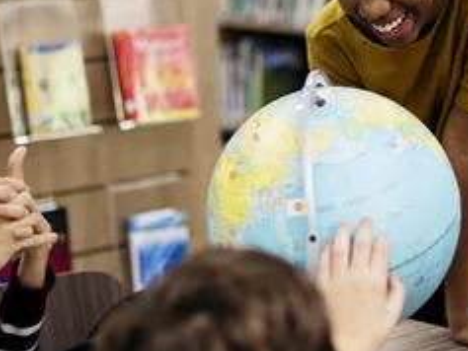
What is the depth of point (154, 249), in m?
4.516
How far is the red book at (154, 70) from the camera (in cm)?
446.1
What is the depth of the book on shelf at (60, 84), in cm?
422.3
